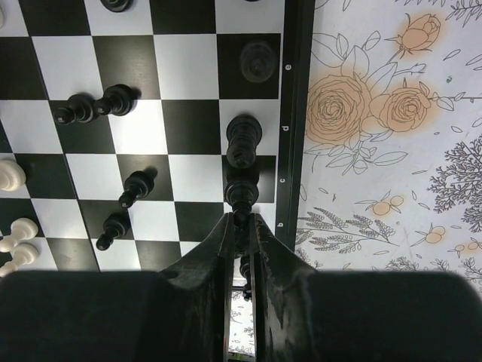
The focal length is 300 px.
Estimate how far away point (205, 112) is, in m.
0.16
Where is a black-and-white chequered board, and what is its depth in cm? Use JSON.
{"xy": [175, 49], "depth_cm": 14.8}
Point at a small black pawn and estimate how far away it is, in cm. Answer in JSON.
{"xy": [139, 184], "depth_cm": 17.6}
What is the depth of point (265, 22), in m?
0.14
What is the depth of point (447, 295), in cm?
3.2
